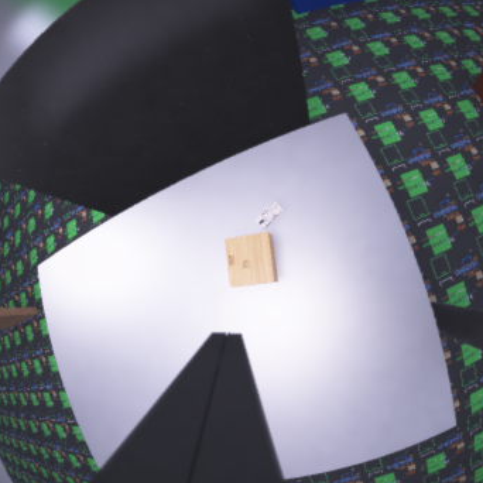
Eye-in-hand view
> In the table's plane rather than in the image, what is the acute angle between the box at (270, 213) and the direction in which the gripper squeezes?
46°
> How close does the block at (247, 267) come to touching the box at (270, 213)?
13 millimetres
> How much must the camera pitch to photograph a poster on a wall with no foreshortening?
71°
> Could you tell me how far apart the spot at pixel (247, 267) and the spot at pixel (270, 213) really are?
109 millimetres
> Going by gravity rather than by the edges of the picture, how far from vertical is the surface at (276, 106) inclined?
0°
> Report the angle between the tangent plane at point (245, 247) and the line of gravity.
90°
